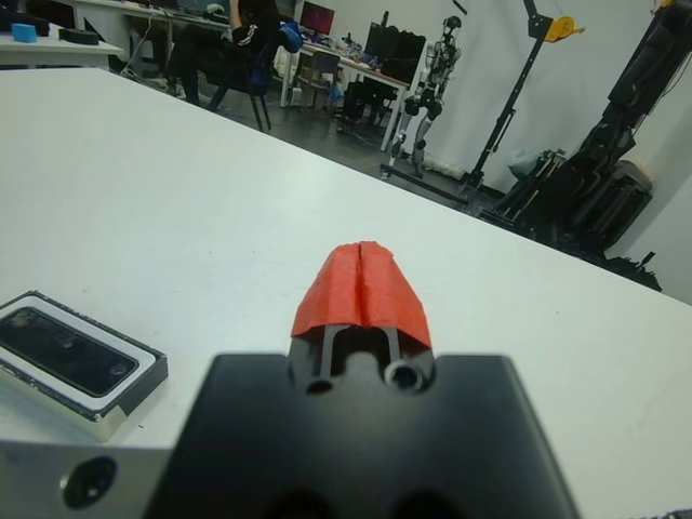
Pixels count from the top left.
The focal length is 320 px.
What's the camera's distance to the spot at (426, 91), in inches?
95.2 inches, roughly.
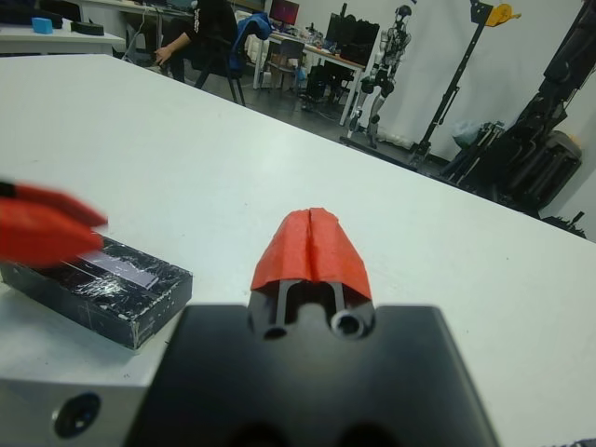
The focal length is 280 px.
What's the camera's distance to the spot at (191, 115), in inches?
20.1 inches, roughly.
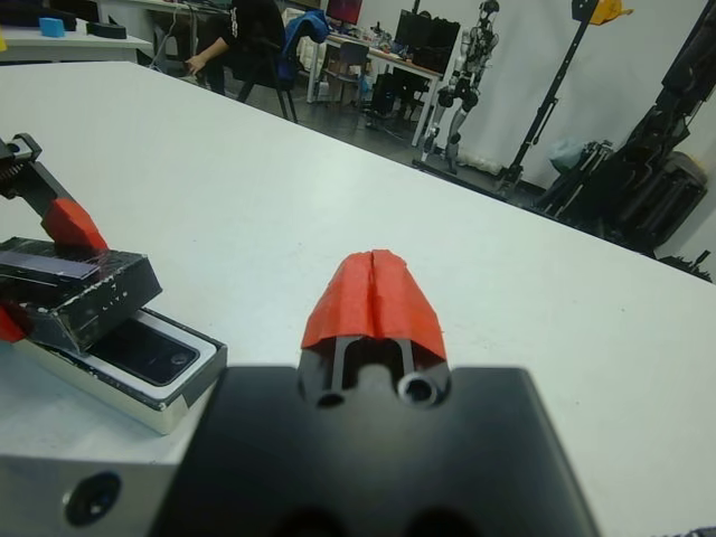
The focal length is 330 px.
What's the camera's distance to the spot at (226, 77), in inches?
99.4 inches, roughly.
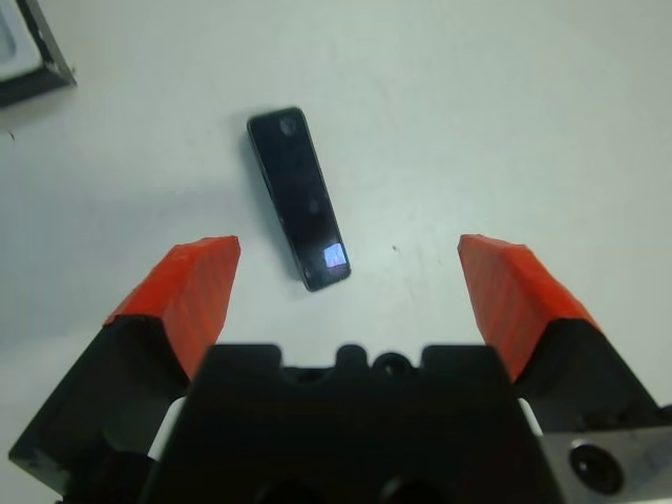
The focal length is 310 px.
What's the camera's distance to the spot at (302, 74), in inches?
5.9 inches, roughly.
